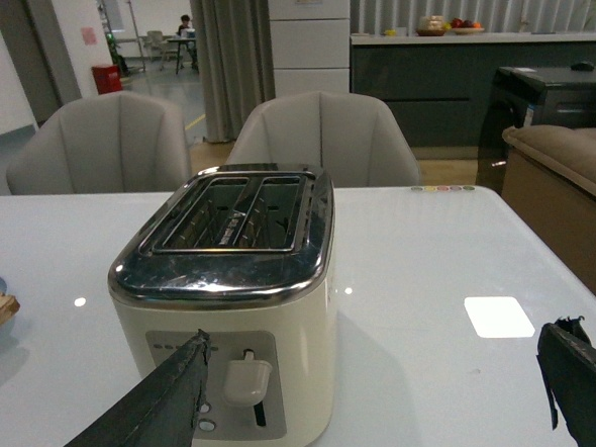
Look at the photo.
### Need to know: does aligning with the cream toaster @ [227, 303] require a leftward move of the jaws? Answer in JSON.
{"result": true}

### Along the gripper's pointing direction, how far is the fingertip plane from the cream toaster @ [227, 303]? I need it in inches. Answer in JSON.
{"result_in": 4.6}

